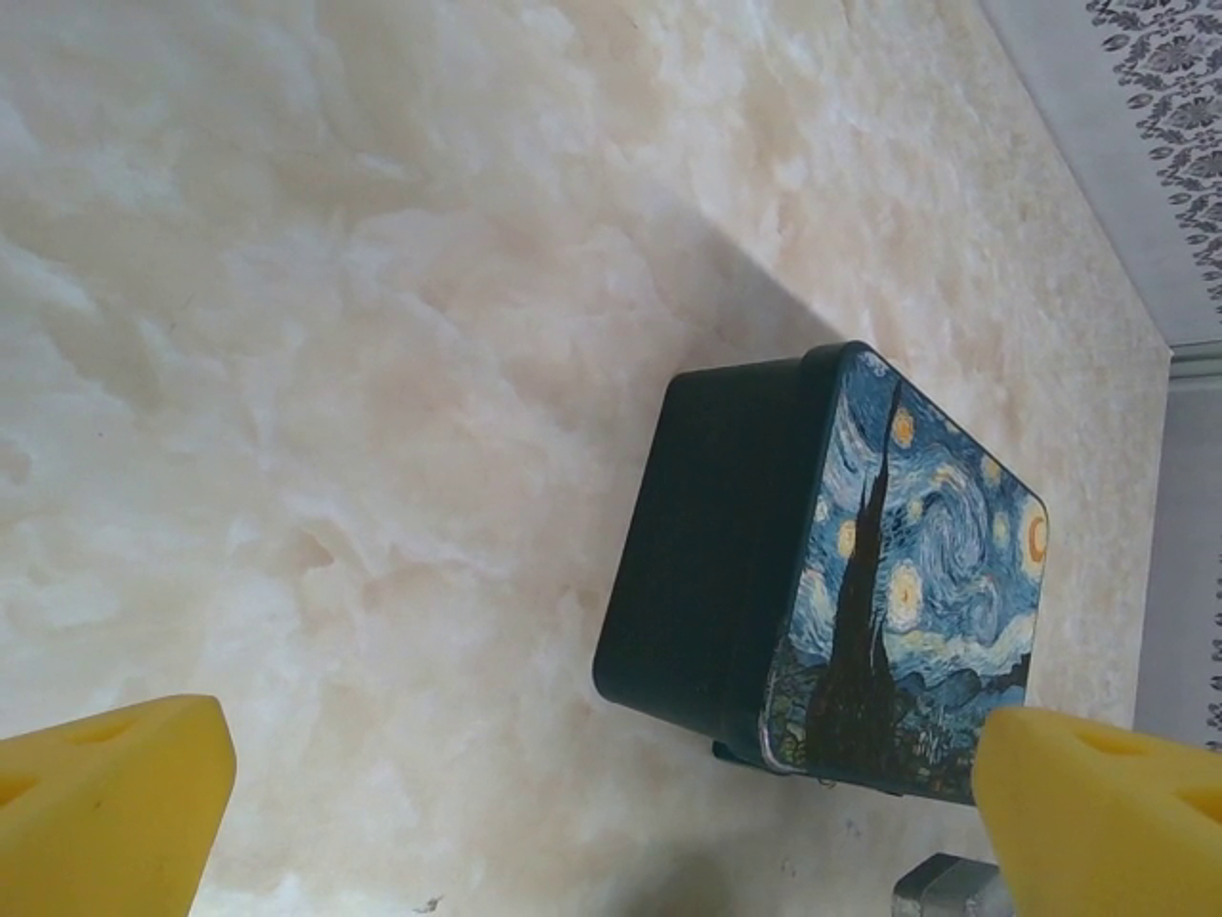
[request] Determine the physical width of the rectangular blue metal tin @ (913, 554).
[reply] 12.9 centimeters, roughly.
